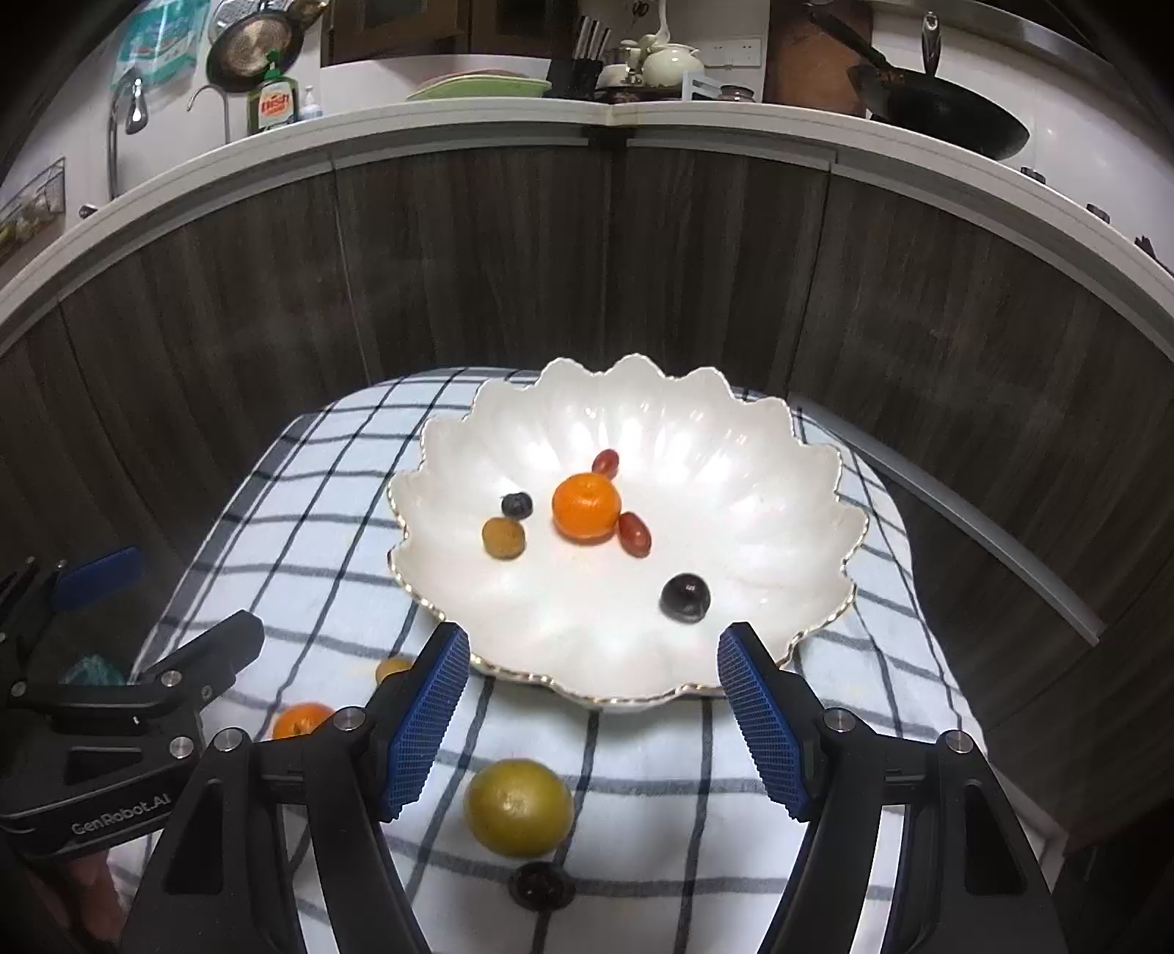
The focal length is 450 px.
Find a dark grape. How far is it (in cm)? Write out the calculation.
Location: (684, 599)
Edge pixels: (661, 590), (710, 605)
Size in pixels = sqrt((710 - 661)^2 + (605 - 590)^2) = 51 px
Actual size: about 2.9 cm
Distance from the camera = focal length * actual size / size in pixels = 450 * 2.9 / 51 = 25.6 cm
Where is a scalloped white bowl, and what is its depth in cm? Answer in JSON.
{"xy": [808, 470], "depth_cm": 28.9}
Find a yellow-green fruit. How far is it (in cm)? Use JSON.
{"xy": [519, 808], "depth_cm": 14.8}
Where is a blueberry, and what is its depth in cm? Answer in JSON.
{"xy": [516, 505], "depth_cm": 31.1}
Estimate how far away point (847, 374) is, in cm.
49.3
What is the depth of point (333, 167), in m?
0.364
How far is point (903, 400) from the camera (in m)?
0.443
